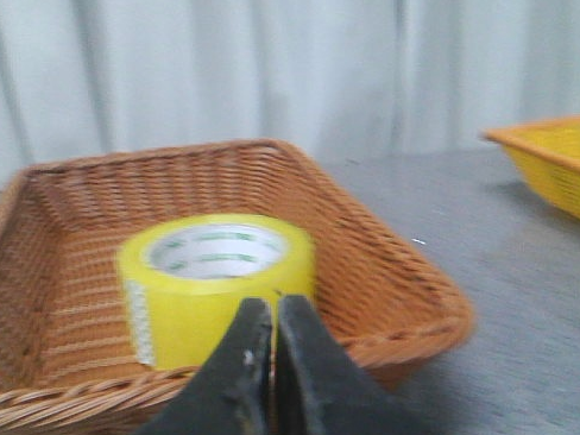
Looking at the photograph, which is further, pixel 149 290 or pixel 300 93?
pixel 300 93

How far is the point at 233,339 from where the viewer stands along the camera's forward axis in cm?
9.2

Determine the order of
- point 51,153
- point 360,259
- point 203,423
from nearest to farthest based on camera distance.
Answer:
1. point 203,423
2. point 360,259
3. point 51,153

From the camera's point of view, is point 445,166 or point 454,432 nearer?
point 454,432

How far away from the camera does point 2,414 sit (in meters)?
0.204

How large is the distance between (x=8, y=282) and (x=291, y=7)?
44.3 centimetres

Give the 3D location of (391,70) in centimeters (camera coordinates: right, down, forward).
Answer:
(11.7, -16.9, 67.7)

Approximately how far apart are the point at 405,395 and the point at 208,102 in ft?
1.409

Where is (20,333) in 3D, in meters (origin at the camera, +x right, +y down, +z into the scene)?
(-0.151, 0.065, 0.328)

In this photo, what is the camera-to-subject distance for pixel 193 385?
7.8 cm

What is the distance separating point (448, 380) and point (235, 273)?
14.4 centimetres

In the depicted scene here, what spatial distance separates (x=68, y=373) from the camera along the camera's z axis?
319 mm

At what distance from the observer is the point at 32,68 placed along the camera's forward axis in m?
0.590

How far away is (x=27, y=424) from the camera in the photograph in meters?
0.206

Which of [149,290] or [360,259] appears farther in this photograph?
[360,259]

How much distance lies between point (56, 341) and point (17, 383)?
0.169 ft

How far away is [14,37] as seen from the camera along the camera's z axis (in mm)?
577

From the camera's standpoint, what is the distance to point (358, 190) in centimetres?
61.4

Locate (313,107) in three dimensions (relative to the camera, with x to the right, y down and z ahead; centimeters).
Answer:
(2.7, -12.8, 67.6)

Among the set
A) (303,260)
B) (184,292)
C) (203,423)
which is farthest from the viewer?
(303,260)

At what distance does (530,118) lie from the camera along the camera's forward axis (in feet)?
2.481

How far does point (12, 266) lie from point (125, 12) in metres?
0.336

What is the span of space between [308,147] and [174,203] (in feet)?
0.755
